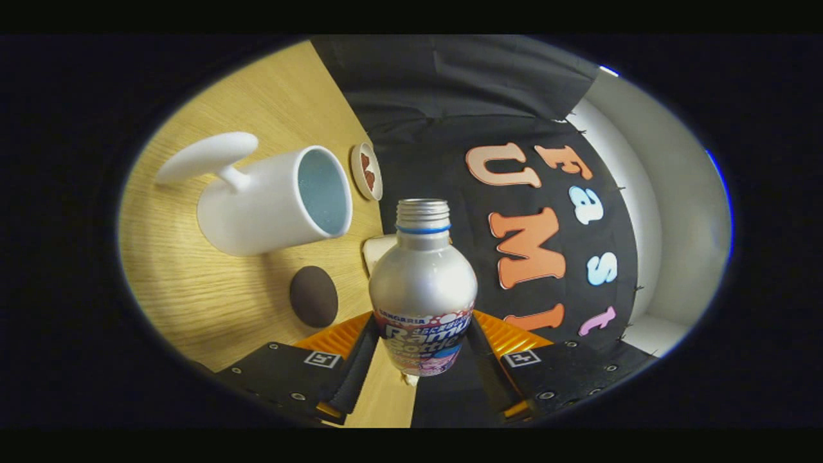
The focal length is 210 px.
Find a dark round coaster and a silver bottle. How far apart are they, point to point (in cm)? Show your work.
Dark round coaster: at (312, 291), depth ≈ 21.5 cm
Silver bottle: at (424, 280), depth ≈ 10.2 cm
Offset in the image plane ≈ 13.2 cm
Depth offset = 21.5 - 10.2 = 11.3 cm
Distance = √(offset in the image plane² + depth offset²) = √(13.2² + 11.3²) = 17.4 cm
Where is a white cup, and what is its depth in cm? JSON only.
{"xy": [275, 204], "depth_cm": 9.2}
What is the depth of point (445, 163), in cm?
68.1
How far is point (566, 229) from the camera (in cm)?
61.8
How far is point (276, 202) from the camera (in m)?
0.092
